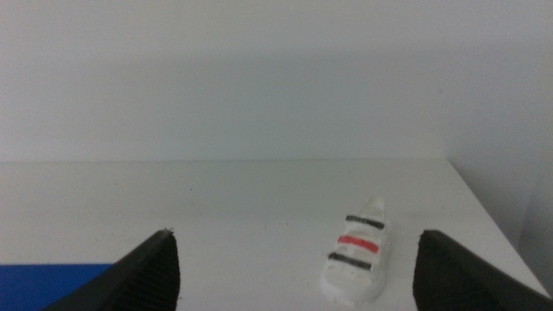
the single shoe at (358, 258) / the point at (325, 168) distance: 27 cm
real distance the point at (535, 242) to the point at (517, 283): 69 cm
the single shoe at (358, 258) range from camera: 36 cm
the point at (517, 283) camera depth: 9 cm
